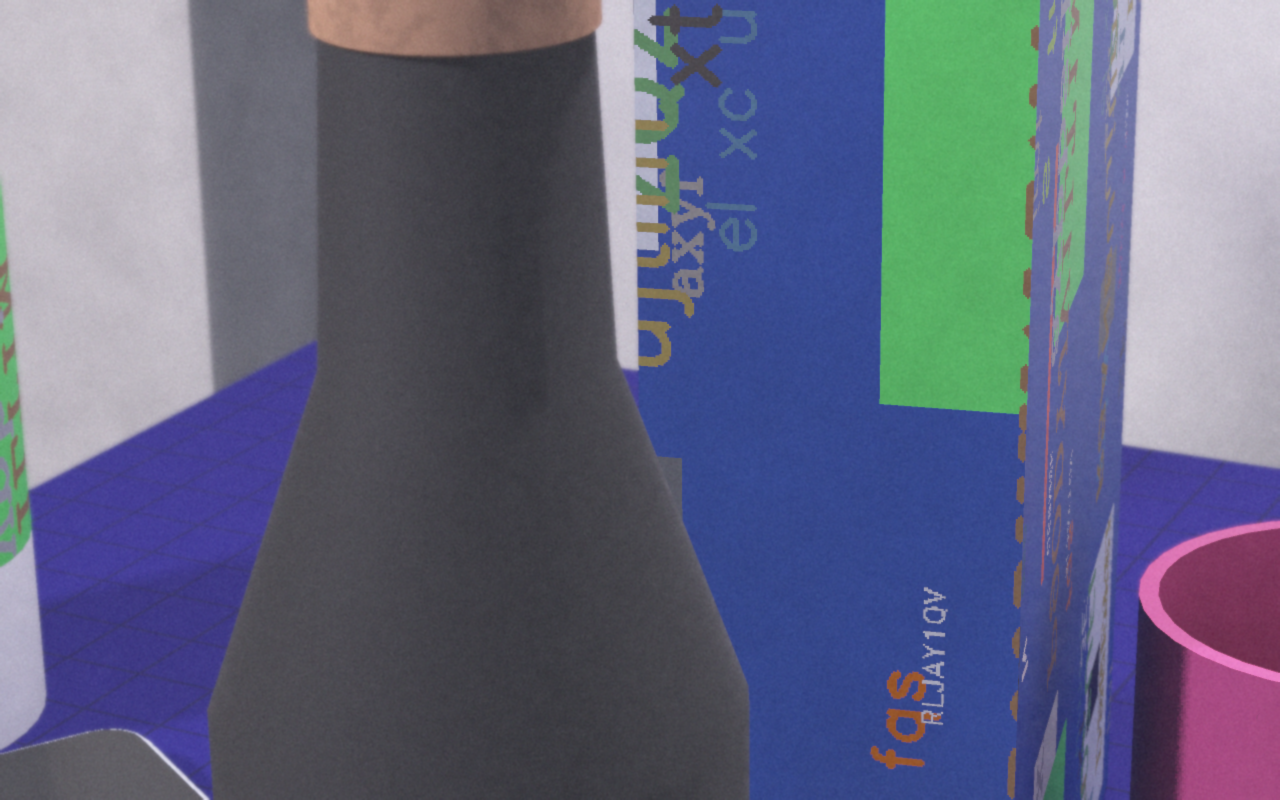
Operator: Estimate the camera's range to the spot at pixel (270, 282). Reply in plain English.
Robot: The spot at pixel (270, 282) sits 1.614 meters from the camera.
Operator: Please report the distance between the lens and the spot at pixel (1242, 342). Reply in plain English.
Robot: The spot at pixel (1242, 342) has a depth from the camera of 0.845 meters.
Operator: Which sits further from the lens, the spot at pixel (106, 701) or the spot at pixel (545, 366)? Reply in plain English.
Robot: Of the spot at pixel (545, 366) and the spot at pixel (106, 701), the more remote from the camera is the spot at pixel (106, 701).
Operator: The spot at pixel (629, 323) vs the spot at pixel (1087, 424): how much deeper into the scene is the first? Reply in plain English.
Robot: Along the optical axis, the spot at pixel (629, 323) is offset behind the spot at pixel (1087, 424) by 0.427 meters.
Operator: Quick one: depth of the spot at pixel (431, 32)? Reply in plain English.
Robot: The range from the camera to the spot at pixel (431, 32) is 0.288 meters.
